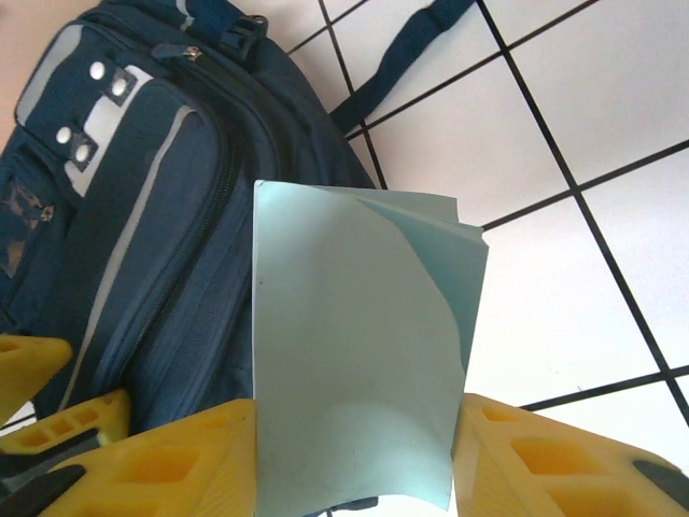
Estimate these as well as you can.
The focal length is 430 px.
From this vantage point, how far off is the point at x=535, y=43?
Roughly 9.9 inches

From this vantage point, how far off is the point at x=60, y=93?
Roughly 14.4 inches

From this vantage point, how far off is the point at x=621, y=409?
Roughly 8.0 inches

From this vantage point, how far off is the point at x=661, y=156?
Roughly 8.4 inches

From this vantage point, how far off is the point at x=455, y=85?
Roughly 10.7 inches

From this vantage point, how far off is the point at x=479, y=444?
Roughly 2.8 inches

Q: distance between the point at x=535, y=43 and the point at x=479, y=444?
Roughly 10.2 inches

